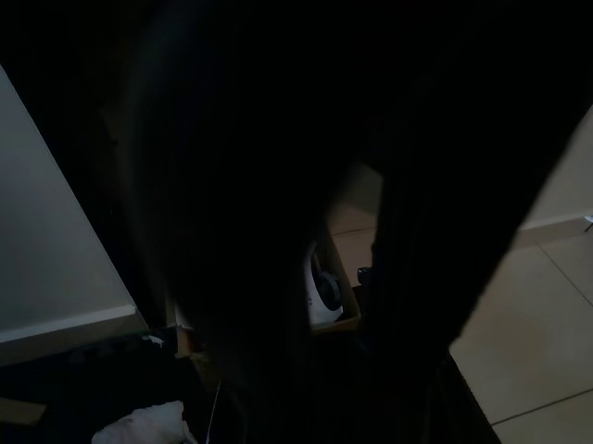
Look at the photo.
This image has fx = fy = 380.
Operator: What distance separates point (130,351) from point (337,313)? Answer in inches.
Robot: 16.4 inches
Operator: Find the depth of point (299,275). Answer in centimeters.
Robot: 6.1 centimeters
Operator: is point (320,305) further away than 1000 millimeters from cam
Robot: no
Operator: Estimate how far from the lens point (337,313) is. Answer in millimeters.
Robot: 654 millimeters
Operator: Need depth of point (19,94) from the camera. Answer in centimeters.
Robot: 37.2 centimeters
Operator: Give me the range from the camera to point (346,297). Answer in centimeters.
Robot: 65.9 centimeters
